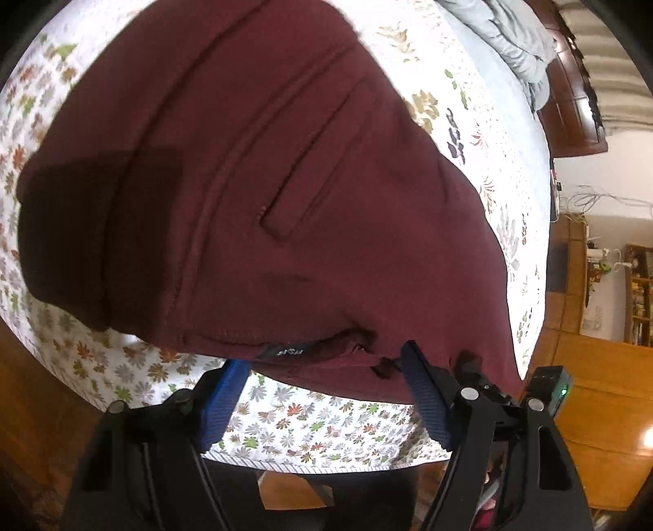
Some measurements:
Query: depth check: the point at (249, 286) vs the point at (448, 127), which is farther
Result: The point at (448, 127)
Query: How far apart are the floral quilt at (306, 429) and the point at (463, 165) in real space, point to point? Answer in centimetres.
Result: 34.8 cm
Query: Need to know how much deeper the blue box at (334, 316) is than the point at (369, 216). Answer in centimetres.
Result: I don't see the blue box anywhere in the frame.
